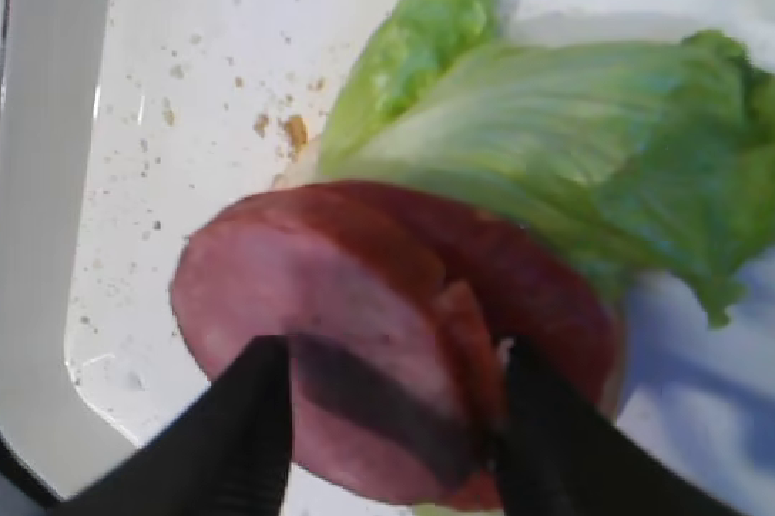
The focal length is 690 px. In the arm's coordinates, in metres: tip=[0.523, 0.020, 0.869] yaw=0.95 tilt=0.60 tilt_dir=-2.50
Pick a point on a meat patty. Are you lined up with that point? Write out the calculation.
Meat patty: at (305, 322)
Going straight down, the gripper lands at: (391, 392)
Gap right in the image ≈ -0.008 m
Gap up in the image ≈ 0.015 m
Image right, in the arm's axes = (cos(yaw), sin(yaw)) = (cos(0.95), sin(0.95)) = (0.582, 0.813)
Image up, in the arm's axes = (-sin(yaw), cos(yaw)) = (-0.813, 0.582)
Move = gap right × image right + gap up × image up = -0.008 × (0.582, 0.813) + 0.015 × (-0.813, 0.582) = (-0.017, 0.002) m
Goal = tip + move = (0.523, 0.020) + (-0.017, 0.002) = (0.506, 0.022) m
Length of the move = √((-0.017)² + 0.002²) = 0.017 m
Lined up (within 0.02 m)? 0.017 < 0.02, so yes
